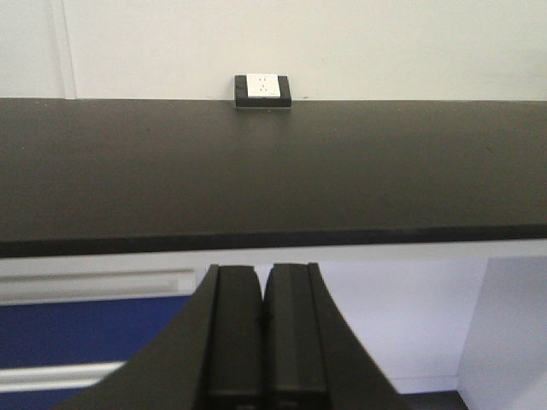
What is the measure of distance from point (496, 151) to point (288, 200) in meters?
0.471

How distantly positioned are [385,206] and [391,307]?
0.595 m

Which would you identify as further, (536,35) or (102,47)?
(536,35)

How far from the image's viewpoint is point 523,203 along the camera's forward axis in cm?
60.4

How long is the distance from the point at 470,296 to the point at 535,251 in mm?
580

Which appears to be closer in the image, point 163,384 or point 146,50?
point 163,384

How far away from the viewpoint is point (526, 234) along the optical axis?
21.87 inches

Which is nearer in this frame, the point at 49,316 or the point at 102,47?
the point at 49,316

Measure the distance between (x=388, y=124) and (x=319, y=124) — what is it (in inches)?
6.34

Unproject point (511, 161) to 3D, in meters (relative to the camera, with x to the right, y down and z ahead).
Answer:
(0.445, -0.044, 0.761)

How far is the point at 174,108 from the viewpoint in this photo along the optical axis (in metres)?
1.058

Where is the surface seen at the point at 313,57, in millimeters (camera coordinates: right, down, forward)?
(138, -350, 1153)

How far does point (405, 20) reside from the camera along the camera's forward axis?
1.139m

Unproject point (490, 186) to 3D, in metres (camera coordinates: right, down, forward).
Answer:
(0.351, 0.001, 0.656)

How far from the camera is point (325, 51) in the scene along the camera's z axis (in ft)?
3.773

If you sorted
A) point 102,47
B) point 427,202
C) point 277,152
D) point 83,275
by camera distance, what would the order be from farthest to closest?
point 102,47, point 277,152, point 427,202, point 83,275

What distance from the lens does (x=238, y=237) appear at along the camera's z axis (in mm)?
510

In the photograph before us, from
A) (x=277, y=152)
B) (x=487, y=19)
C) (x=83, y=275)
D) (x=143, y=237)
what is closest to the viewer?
(x=143, y=237)

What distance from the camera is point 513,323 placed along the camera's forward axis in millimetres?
958

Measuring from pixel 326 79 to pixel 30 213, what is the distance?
0.865 meters

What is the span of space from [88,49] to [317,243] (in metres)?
0.859

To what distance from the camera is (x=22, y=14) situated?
1026mm

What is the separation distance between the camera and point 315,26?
1117 mm
